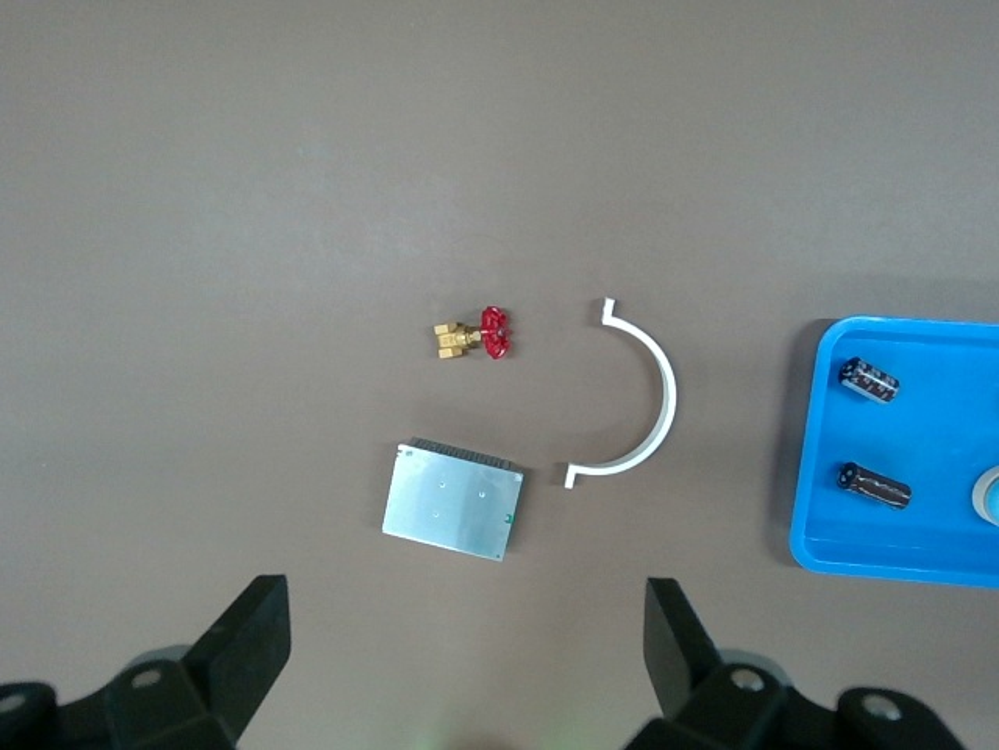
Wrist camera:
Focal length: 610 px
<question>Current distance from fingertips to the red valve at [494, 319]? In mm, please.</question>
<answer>441 millimetres</answer>
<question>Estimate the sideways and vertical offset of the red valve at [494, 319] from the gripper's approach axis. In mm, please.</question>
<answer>left 1 millimetre / up 85 millimetres</answer>
